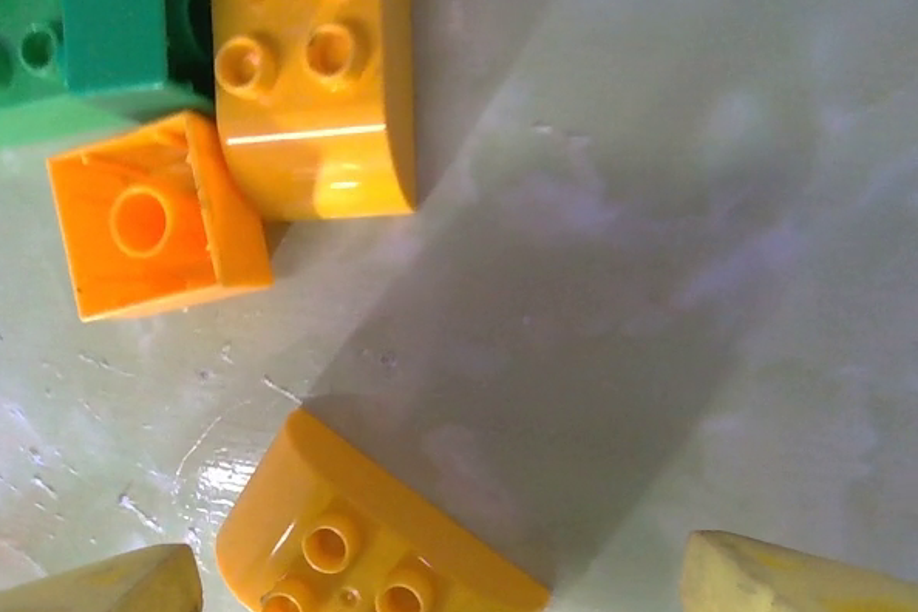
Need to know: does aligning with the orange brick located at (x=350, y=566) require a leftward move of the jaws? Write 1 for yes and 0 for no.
1
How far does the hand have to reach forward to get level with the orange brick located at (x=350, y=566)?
Approx. 1.0 cm.
